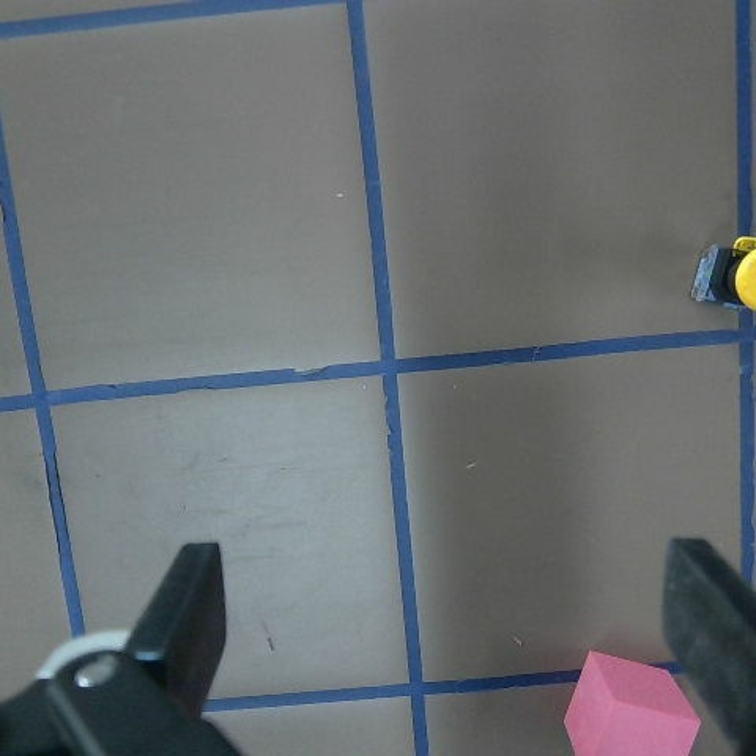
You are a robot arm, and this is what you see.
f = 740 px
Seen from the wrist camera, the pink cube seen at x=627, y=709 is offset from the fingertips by 13 centimetres right.
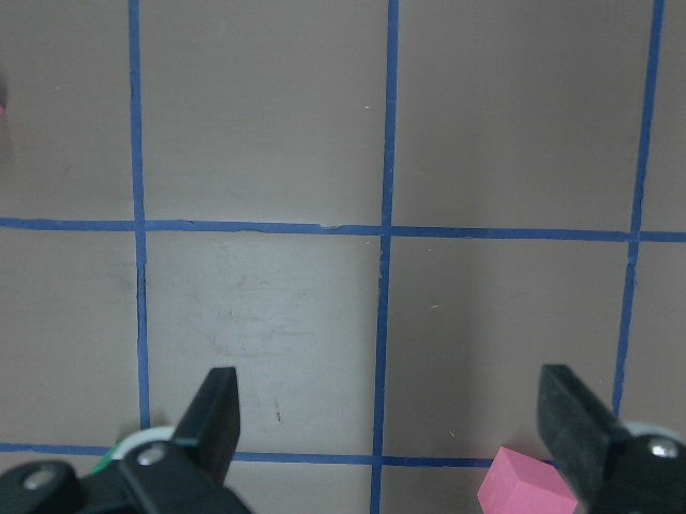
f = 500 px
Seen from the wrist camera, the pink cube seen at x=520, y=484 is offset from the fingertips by 13 centimetres right.
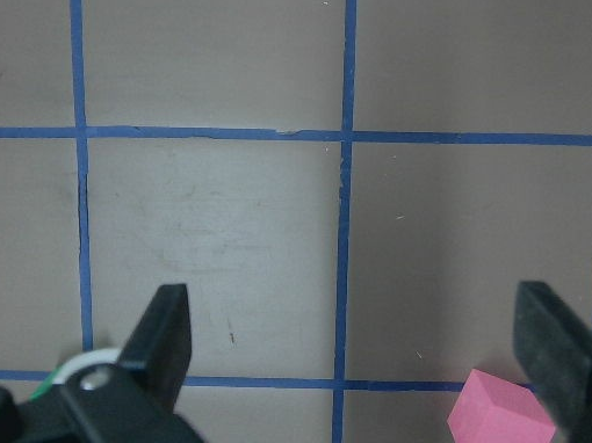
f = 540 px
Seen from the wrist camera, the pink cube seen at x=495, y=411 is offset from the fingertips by 13 centimetres right.
